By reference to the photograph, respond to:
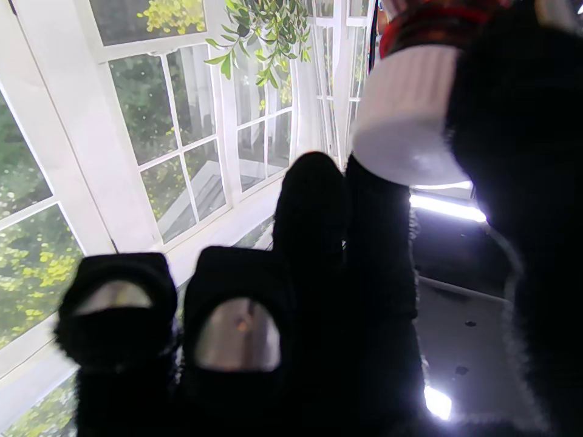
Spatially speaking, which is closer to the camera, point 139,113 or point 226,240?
point 139,113

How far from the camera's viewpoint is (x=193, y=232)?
2.373ft

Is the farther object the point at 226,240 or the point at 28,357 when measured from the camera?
the point at 226,240

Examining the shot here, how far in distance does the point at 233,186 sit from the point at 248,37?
1.070 ft

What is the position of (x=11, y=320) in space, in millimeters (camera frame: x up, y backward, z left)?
(-141, -434, 389)

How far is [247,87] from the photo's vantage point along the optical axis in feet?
2.334

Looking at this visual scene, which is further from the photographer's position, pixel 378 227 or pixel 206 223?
pixel 206 223

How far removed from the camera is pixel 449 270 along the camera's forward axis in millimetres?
2806

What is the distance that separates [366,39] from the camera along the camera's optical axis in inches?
46.24

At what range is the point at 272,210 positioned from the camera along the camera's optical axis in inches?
40.18

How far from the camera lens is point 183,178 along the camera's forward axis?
642 mm

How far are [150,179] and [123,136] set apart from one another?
9.7 centimetres

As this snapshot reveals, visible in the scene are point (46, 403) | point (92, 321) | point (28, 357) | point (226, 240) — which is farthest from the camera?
point (226, 240)

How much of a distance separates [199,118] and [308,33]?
41.5 cm

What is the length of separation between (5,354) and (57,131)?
0.327 metres

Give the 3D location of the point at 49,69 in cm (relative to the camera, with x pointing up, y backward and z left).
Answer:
(18.0, -37.7, 29.2)

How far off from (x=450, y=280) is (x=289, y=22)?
260.1cm

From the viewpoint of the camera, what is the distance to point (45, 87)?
0.379m

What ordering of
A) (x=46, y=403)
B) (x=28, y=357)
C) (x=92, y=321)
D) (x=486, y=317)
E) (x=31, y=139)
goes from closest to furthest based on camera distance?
(x=92, y=321) < (x=31, y=139) < (x=28, y=357) < (x=46, y=403) < (x=486, y=317)

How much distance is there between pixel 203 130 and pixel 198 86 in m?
0.085

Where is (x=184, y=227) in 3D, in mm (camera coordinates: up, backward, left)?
(-20, -694, 229)

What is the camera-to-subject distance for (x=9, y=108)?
0.355m

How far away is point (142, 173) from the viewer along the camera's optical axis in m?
0.548
